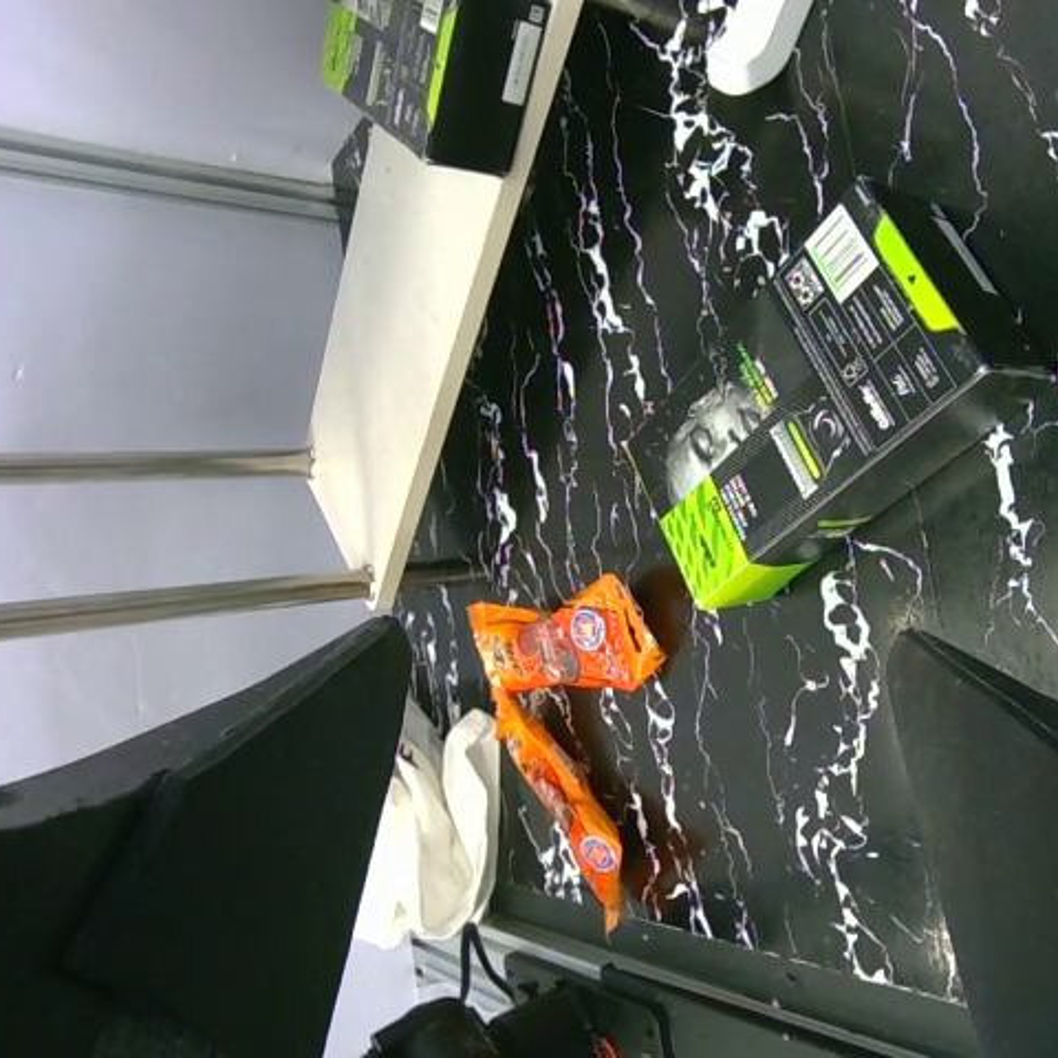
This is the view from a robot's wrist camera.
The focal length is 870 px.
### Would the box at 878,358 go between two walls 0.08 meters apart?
No

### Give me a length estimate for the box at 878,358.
0.183 meters

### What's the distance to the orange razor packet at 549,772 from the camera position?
0.593 meters

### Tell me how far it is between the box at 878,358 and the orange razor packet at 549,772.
0.382 meters

